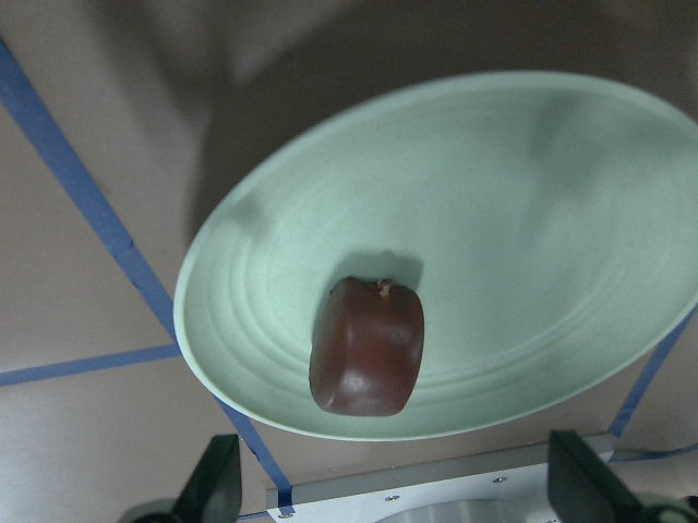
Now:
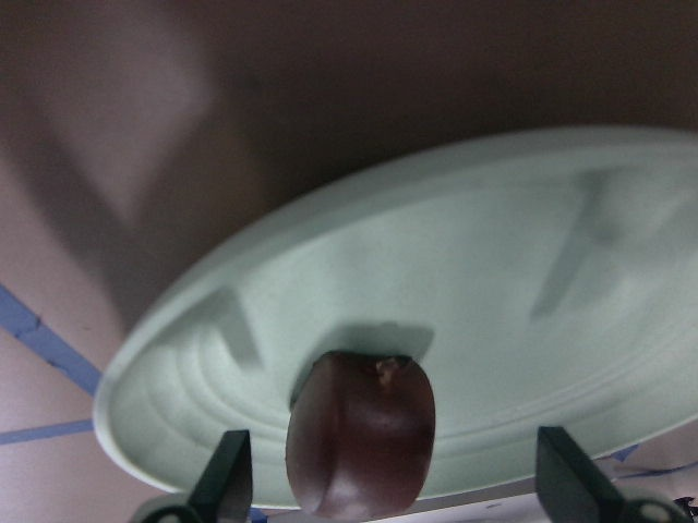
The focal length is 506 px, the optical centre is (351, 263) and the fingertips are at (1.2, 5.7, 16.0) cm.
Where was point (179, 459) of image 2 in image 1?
[226, 369]
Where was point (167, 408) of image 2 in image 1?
[218, 321]
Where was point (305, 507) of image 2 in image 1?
[323, 403]
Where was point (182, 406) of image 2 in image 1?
[229, 325]
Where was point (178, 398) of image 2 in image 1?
[227, 315]
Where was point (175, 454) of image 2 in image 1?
[222, 364]
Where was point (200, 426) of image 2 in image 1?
[242, 348]
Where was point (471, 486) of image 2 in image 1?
[470, 426]
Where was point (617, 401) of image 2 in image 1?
[586, 342]
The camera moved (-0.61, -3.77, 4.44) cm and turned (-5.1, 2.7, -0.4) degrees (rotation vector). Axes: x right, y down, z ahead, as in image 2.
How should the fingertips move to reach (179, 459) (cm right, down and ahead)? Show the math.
Same point in image 1: (226, 369)
Lens distortion: small
With the camera's turn undone = (226, 369) rotated by (5.1, -2.7, 0.4) degrees = (202, 323)
Parallax in y = 323 - 459 = -136 px
Pixels from centre = 323 - 263 = 60 px
Depth = (focal length * move down - pixels from centre * move ahead) / parallax = (506 * (-3.77) - 60 * 4.44) / (-136) = (-1907.62 - 266.4) / (-136) = -2174.02 / (-136) = 16.0 cm
Right of the camera = (x - centre x) * depth / focal length = (179 - 351) * 16.0 / 506 = -5.4 cm
Down from the camera = (y - centre y) * depth / focal length = (459 - 263) * 16.0 / 506 = 6.2 cm
Offset = (right, down, depth) - fingertips = (-5.4, 6.2, 16.0) - (1.2, 5.7, 16.0) = (-6.6, 0.5, 0.0) cm
Would the fingertips close on that exact spot? no
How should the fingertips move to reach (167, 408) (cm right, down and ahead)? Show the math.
Same point in image 1: (218, 321)
Lens distortion: small
With the camera's turn undone = (218, 321) rotated by (5.1, -2.7, 0.4) degrees = (193, 275)
Parallax in y = 275 - 408 = -133 px
Pixels from centre = 275 - 263 = 12 px
Depth = (focal length * move down - pixels from centre * move ahead) / parallax = (506 * (-3.77) - 12 * 4.44) / (-133) = (-1907.62 - 53.28) / (-133) = -1960.9 / (-133) = 14.7 cm
Right of the camera = (x - centre x) * depth / focal length = (167 - 351) * 14.7 / 506 = -5.3 cm
Down from the camera = (y - centre y) * depth / focal length = (408 - 263) * 14.7 / 506 = 4.2 cm
Offset = (right, down, depth) - fingertips = (-5.3, 4.2, 14.7) - (1.2, 5.7, 16.0) = (-6.5, -1.5, -1.3) cm
Would the fingertips close on that exact spot? no
